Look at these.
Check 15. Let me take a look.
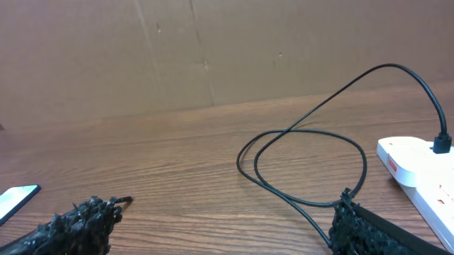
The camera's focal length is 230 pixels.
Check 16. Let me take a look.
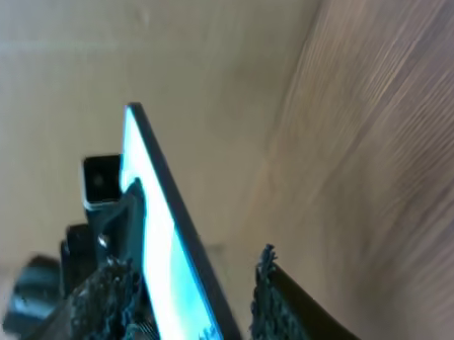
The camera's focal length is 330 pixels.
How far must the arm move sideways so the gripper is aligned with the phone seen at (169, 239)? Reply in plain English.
Approximately 1.1 cm left.
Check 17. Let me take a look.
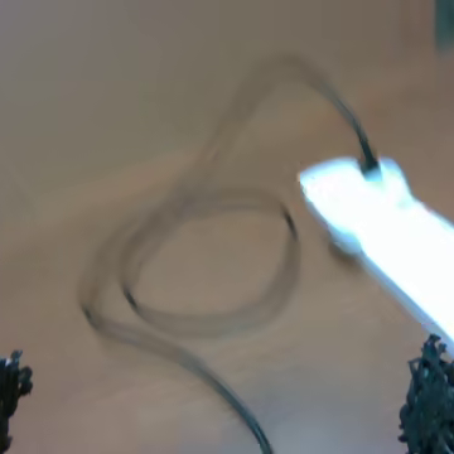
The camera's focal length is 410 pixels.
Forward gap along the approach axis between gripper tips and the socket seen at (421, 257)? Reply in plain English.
The socket seen at (421, 257) is 17.8 cm ahead.
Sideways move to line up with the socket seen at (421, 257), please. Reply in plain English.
Just about 14.2 cm right.
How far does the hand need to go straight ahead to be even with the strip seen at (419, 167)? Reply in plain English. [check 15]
14.3 cm forward.
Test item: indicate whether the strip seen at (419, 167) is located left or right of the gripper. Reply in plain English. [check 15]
From what I can see, right.
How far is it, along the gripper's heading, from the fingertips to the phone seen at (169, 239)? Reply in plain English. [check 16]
About 3.4 cm.
